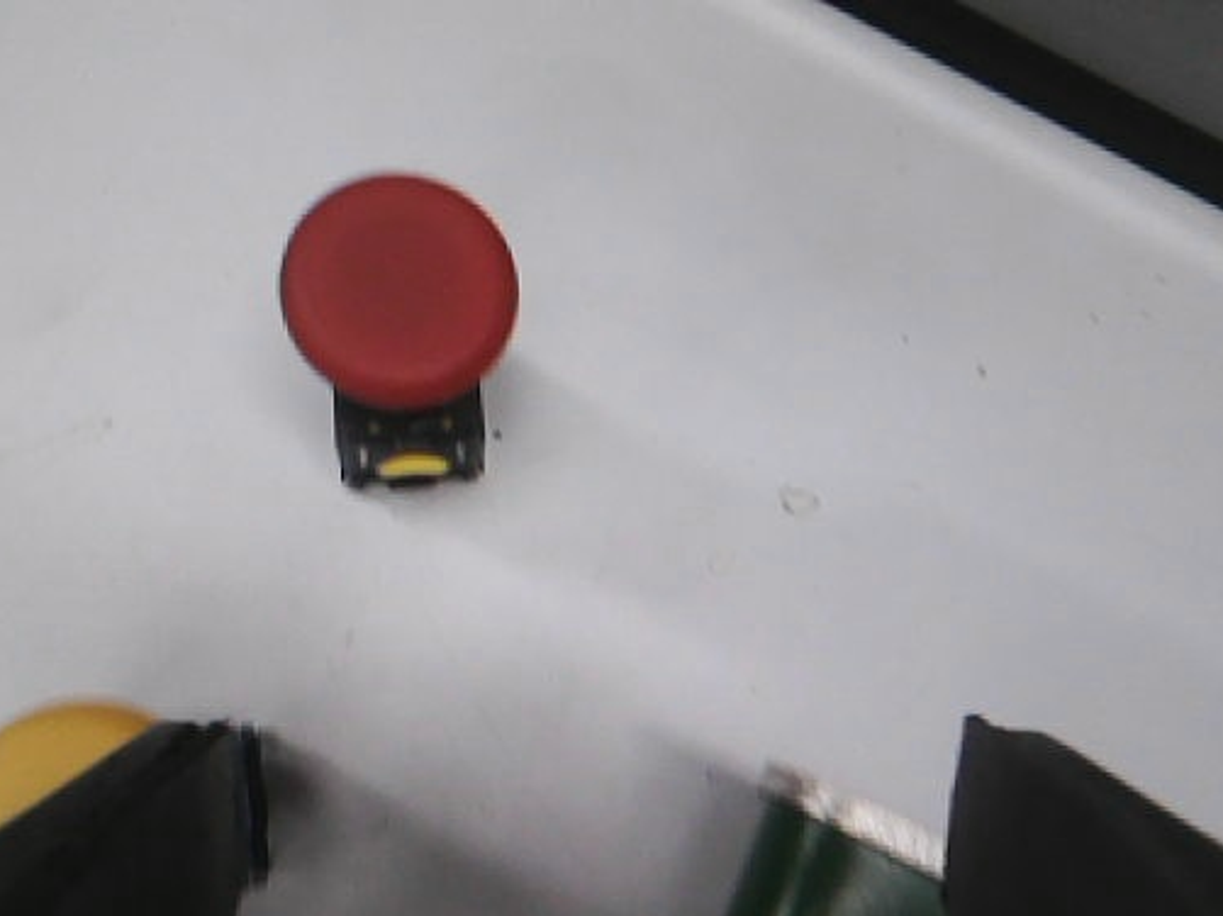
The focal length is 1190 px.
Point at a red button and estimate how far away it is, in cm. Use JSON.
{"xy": [400, 291], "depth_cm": 19.5}
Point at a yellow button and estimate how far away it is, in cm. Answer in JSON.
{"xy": [28, 763], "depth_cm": 17.2}
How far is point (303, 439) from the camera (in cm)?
26.2
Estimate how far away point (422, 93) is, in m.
0.28
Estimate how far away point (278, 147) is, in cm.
27.3
